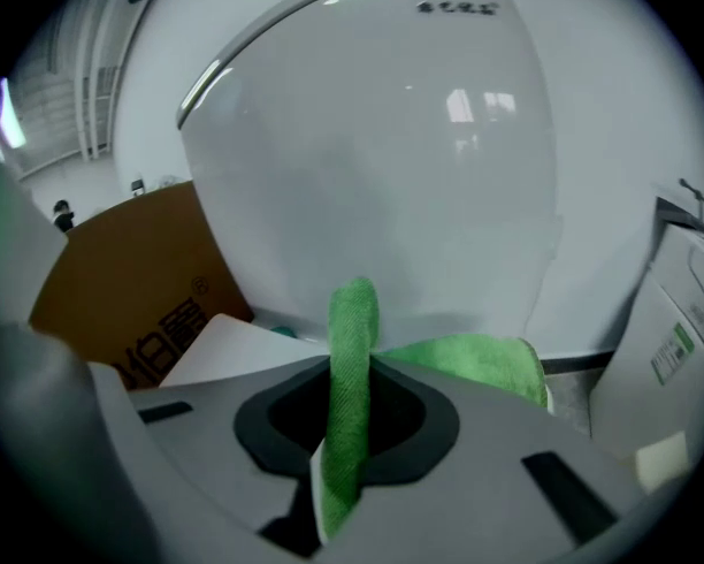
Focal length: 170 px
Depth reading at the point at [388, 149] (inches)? about 3 inches
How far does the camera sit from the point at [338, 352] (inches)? about 4 inches
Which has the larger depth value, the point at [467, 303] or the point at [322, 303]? the point at [322, 303]
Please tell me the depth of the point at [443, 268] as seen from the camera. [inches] about 4 inches
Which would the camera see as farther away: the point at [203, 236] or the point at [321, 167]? the point at [203, 236]
